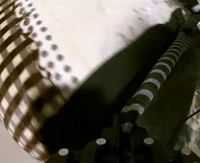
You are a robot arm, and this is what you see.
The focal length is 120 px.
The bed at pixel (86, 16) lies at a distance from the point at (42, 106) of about 16.5 centimetres.
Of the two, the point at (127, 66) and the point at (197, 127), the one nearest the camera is the point at (127, 66).
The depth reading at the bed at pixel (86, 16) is 19.7 centimetres.
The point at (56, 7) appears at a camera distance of 17.9 centimetres.
